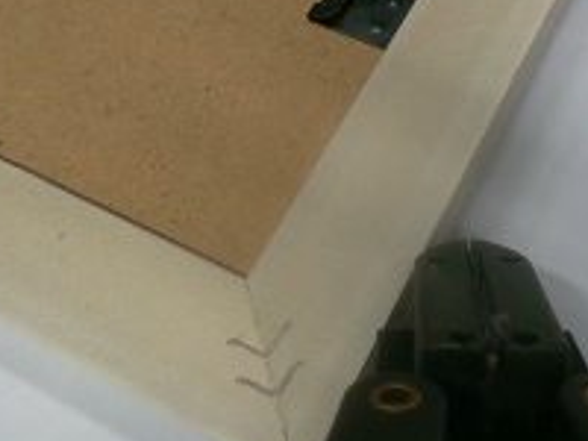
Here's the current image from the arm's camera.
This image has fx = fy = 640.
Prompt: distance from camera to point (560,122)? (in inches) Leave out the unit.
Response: 5.9

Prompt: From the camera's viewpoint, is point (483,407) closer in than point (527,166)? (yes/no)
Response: Yes.

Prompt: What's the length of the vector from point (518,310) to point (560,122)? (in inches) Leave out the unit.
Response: 3.3

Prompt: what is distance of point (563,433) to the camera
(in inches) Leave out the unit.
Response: 2.6

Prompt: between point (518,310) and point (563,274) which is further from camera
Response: point (563,274)

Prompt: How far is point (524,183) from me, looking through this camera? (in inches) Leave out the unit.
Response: 5.6

